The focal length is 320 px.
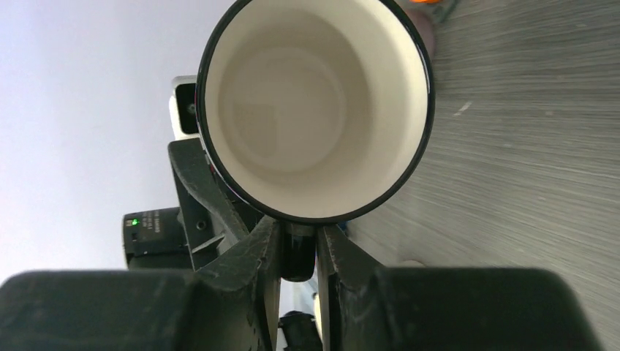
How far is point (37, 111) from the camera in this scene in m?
0.578

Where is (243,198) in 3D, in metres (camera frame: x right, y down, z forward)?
(-0.023, 0.007, 0.117)

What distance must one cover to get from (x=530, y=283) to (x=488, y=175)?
0.314 m

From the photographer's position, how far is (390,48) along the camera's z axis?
0.387 ft

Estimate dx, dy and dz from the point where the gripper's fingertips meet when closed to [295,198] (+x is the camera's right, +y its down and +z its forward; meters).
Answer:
(-0.001, -0.010, -0.022)

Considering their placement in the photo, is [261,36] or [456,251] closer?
[261,36]

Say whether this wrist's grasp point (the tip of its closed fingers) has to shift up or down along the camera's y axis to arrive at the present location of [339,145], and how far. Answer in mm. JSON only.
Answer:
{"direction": "up", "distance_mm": 33}

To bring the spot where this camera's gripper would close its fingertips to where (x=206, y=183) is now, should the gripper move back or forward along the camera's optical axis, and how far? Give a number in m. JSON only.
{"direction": "forward", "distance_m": 0.047}

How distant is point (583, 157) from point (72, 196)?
792 mm

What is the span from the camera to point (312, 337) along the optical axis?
1.790ft

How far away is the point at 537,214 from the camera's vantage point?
0.877 feet

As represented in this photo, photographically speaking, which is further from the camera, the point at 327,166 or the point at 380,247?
the point at 380,247

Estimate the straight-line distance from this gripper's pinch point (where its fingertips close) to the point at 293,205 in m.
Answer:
0.027

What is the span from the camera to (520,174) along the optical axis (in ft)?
0.906

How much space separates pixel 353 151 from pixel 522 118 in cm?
21.5

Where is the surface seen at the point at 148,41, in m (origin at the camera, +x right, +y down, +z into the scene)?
(-0.311, -0.273, 0.620)

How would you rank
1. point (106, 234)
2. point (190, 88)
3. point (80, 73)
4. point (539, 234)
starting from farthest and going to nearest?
1. point (106, 234)
2. point (80, 73)
3. point (539, 234)
4. point (190, 88)

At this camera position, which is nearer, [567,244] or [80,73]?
[567,244]

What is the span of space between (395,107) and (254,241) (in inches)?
2.94

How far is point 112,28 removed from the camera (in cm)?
59.1

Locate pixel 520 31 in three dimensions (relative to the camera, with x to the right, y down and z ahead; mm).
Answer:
(179, -124, 262)

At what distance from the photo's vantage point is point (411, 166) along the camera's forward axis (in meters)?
0.114

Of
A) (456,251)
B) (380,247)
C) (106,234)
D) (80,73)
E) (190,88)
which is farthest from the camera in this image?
(106,234)

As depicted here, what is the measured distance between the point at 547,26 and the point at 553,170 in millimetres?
112

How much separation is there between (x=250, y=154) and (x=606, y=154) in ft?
0.816

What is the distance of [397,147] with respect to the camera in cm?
12.2

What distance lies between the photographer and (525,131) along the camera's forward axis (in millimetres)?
268
